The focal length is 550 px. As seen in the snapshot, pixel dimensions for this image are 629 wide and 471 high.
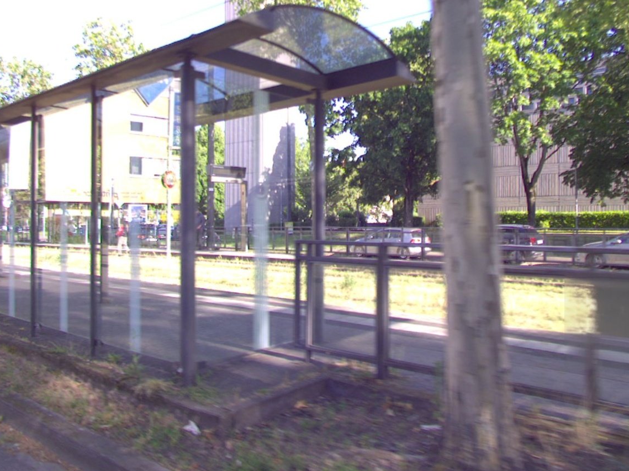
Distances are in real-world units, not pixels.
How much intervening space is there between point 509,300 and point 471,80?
23.0ft

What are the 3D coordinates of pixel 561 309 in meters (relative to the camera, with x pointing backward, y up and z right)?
(-8.14, -1.06, 3.68)

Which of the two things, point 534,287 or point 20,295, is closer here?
point 20,295

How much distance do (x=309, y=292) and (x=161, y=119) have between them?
517 centimetres

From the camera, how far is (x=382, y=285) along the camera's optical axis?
1169 centimetres

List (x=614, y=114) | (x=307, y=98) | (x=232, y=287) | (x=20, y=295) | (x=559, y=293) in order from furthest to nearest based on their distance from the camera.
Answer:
(x=614, y=114)
(x=232, y=287)
(x=559, y=293)
(x=20, y=295)
(x=307, y=98)

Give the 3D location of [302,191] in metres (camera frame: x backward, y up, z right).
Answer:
(-52.53, 4.11, -1.15)

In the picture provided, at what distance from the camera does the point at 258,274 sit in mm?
14956

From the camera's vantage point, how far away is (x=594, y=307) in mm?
8156

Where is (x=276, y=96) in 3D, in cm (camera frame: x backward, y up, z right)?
(-551, 136, -38)

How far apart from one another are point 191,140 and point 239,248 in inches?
709

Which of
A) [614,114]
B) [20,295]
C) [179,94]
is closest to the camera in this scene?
[179,94]

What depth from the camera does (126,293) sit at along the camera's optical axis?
8498mm

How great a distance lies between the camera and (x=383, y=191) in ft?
116

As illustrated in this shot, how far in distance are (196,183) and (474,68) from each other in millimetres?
2141

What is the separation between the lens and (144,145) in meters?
4.37

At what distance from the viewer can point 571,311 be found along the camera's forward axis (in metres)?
7.94

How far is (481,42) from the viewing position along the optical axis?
252 centimetres

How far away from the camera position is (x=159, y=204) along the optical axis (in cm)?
7682

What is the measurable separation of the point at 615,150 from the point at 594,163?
396 centimetres

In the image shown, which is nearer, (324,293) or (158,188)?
(324,293)

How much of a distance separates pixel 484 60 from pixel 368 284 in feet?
31.2

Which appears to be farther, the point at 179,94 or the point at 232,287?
the point at 232,287
